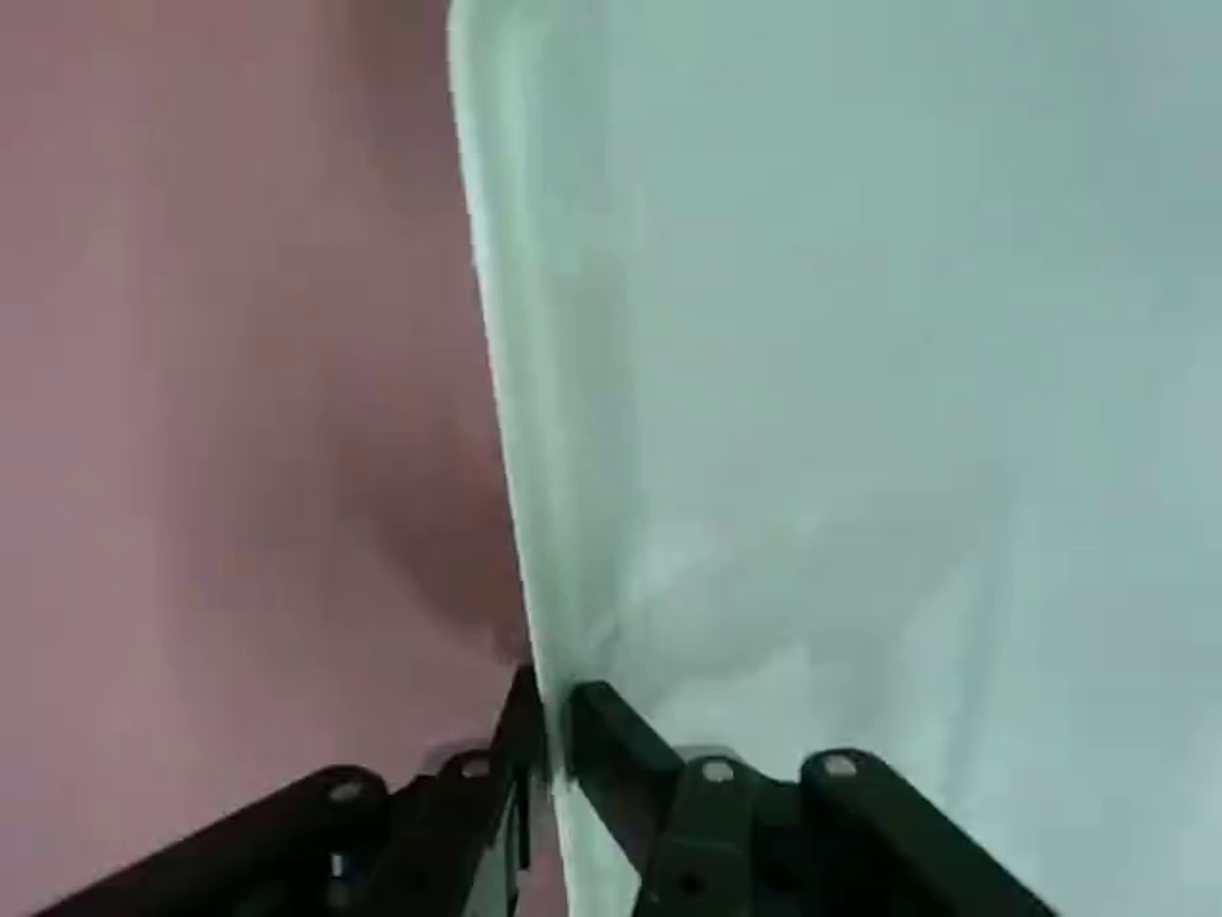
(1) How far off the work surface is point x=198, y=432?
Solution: 0 cm
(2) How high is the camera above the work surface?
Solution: 14 cm
